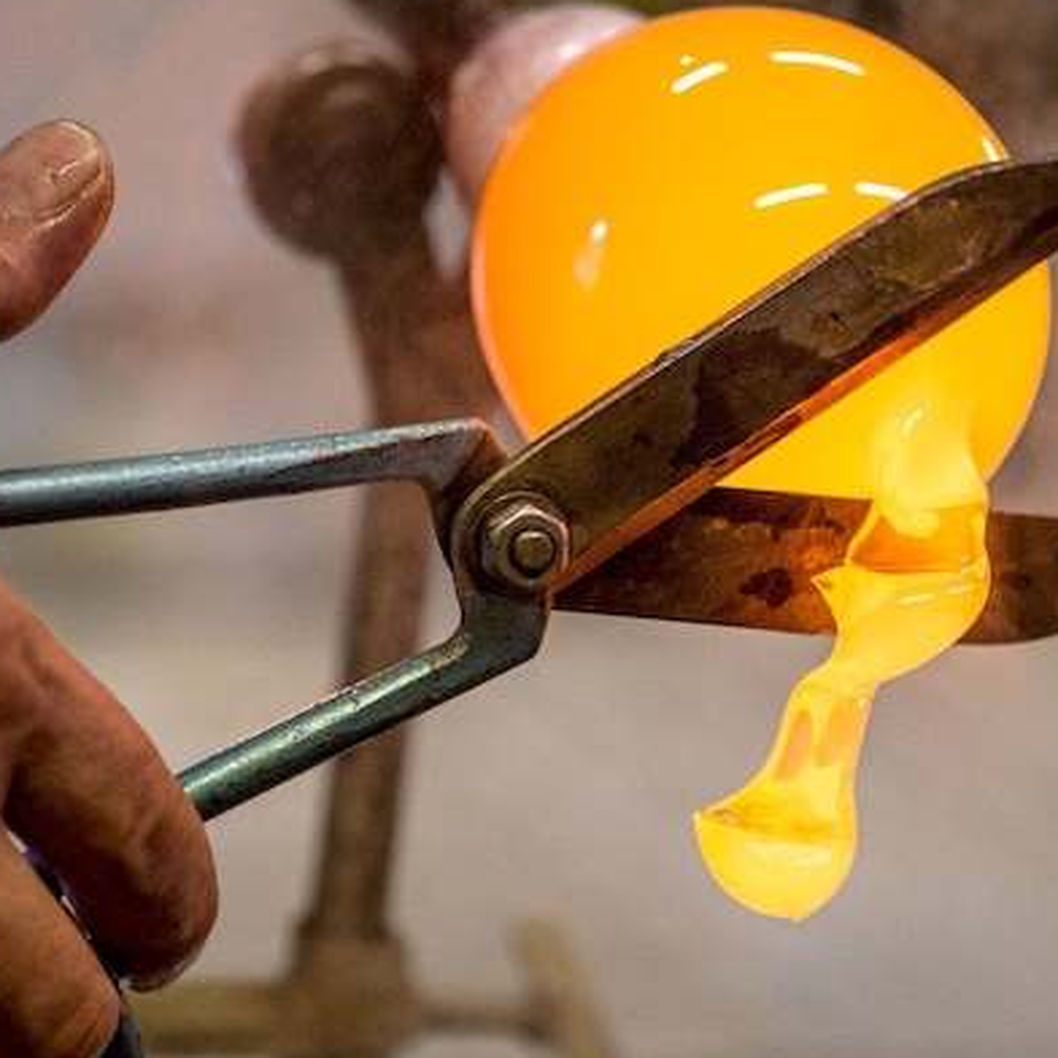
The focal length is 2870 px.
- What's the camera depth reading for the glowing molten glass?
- 14.5 in
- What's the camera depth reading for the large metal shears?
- 13.9 in
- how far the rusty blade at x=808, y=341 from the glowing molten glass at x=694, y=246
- 1.0 in
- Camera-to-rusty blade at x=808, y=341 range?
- 13.8 in
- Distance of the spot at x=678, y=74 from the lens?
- 14.8 in
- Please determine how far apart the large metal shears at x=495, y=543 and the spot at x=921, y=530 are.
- 2.2 in
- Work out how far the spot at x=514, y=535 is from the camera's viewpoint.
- 13.9 in
